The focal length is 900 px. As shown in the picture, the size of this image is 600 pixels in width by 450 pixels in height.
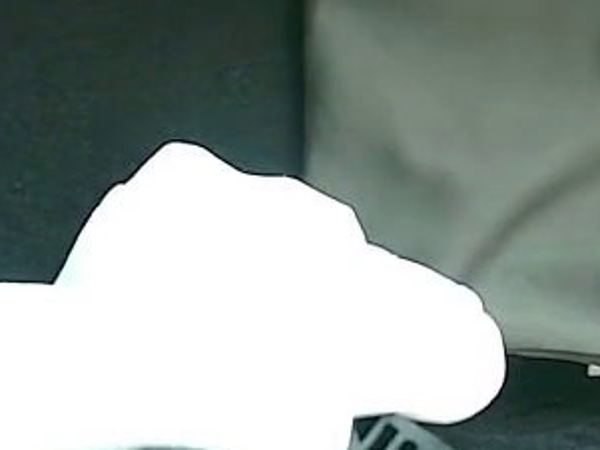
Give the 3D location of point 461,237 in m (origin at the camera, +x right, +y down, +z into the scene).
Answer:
(0.053, 0.004, 0.296)

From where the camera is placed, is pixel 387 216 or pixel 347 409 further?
pixel 387 216

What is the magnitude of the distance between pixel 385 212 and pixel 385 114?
0.115 feet

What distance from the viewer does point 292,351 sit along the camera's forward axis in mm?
124

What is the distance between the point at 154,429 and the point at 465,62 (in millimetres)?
233

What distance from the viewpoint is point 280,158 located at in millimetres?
322

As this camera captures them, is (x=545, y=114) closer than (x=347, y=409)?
No

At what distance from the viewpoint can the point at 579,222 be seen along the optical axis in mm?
303

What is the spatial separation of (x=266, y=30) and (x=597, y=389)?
0.175 meters

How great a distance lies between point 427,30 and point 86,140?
0.125 m

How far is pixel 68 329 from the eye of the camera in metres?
0.122

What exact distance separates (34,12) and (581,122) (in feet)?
0.644

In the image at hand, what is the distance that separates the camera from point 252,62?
33.4 centimetres

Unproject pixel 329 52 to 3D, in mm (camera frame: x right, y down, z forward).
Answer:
(11, -60, 319)

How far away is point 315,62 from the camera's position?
1.055ft

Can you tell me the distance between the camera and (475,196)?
301 millimetres

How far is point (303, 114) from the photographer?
12.98 inches

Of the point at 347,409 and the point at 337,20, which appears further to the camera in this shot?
the point at 337,20

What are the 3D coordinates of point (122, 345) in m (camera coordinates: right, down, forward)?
(-0.024, 0.016, 0.121)

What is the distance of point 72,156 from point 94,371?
8.02 inches

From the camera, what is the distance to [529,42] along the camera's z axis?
0.323 m
